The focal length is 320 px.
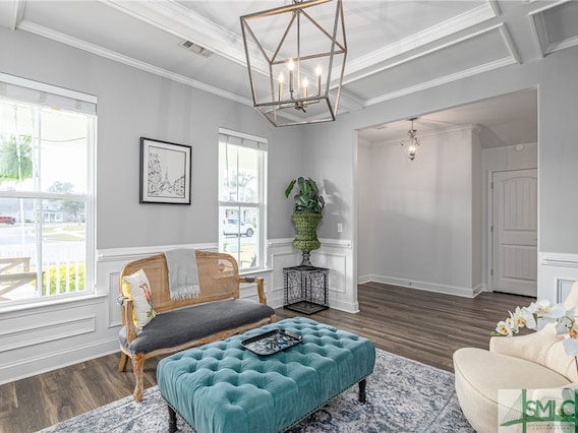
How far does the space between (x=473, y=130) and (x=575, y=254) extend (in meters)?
3.18

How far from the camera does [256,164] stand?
4.49 m

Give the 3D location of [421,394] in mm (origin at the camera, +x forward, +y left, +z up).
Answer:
(2388, -969, -1308)

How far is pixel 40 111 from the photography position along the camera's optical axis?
267 cm

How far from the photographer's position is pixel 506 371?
6.19 feet

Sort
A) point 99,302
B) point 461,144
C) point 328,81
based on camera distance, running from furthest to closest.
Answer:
point 461,144 → point 99,302 → point 328,81

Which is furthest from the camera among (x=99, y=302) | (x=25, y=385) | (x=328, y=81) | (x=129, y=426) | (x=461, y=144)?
(x=461, y=144)

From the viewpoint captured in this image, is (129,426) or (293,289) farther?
(293,289)

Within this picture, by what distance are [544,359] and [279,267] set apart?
10.4 ft

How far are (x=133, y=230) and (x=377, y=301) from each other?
3.74 meters

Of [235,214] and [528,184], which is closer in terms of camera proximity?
[235,214]

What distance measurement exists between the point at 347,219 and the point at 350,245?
0.38 meters

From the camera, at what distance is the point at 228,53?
2.93 m

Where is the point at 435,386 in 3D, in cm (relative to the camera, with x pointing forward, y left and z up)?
(250, -111, -131)

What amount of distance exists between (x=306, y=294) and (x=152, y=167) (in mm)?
2930

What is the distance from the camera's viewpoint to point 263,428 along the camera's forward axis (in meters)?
1.51

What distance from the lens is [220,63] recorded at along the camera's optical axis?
325cm

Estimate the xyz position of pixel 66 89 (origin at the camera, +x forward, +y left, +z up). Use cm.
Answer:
(275, 196, 111)

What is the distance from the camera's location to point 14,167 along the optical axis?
2.53m

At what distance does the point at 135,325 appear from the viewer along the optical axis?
2478 mm

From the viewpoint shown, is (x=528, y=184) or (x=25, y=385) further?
(x=528, y=184)

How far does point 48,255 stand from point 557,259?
445 cm

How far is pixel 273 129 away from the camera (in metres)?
4.65
